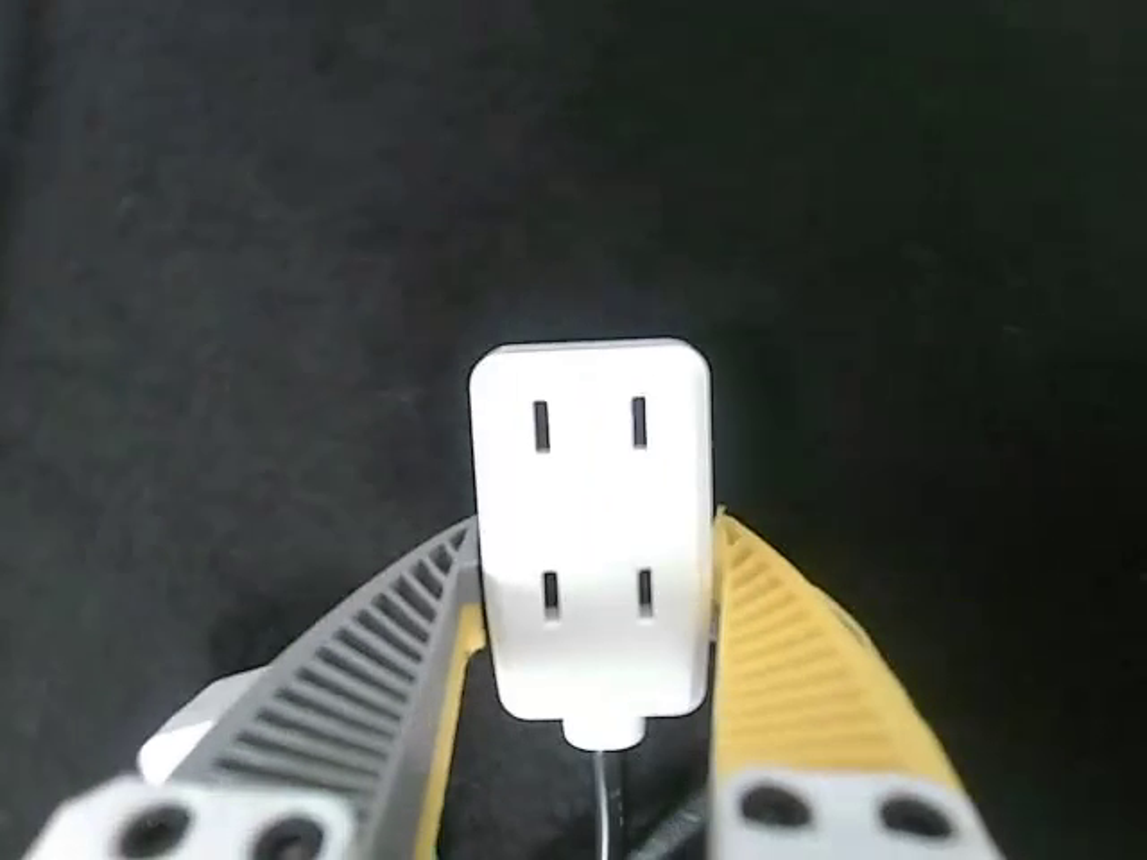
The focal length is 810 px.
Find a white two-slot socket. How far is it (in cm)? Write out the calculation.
Position in the image: (592, 430)
Edges: (588, 342), (600, 748)
Span in pixels = sqrt((600 - 588)^2 + (748 - 342)^2) = 406 px
Real span ≈ 5.8 cm
Depth = focal length * real span / span in pixels = 810 * 5.8 / 406 = 11.6 cm
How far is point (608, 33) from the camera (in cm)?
11.2
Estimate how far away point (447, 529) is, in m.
0.128
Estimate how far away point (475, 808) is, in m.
0.137
